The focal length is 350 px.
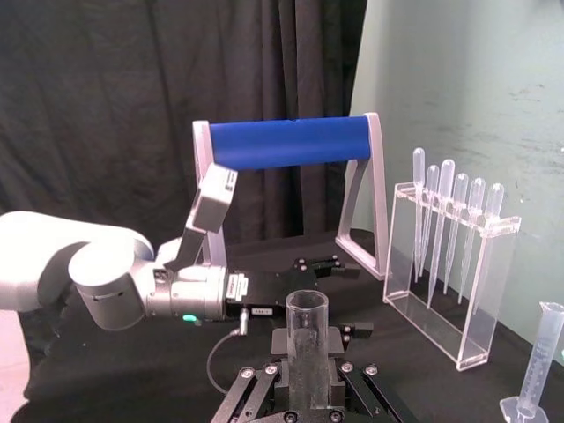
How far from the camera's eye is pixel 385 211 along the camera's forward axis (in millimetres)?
612

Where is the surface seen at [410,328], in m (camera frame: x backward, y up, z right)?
(-0.496, -0.162, 0.182)

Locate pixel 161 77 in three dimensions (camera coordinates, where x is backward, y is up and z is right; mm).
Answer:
(-1106, 444, -389)

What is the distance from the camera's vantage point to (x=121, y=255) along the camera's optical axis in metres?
0.349

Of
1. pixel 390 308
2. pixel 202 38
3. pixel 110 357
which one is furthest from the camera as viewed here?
pixel 202 38

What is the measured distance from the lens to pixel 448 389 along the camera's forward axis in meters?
0.396

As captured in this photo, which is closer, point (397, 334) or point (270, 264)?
point (397, 334)

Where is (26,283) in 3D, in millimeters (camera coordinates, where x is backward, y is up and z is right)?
(-340, -67, -254)

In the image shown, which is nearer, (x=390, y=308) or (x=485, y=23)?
(x=390, y=308)

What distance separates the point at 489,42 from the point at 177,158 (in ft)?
3.130

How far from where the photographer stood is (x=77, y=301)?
56.7 cm

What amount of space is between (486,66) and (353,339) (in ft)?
2.346

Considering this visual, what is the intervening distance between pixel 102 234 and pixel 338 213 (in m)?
0.699

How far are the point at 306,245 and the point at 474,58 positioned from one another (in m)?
0.611

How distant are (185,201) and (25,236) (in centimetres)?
90.9

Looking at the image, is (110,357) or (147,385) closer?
(147,385)

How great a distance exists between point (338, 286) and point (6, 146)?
1169 millimetres

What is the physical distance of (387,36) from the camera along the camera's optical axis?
3.821ft

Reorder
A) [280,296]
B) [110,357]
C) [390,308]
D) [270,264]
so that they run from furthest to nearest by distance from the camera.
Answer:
[270,264] → [390,308] → [110,357] → [280,296]

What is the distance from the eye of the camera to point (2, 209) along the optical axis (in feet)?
3.741

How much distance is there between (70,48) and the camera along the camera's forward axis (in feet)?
3.424

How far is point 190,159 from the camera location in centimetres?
120.5

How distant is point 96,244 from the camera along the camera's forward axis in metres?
0.360
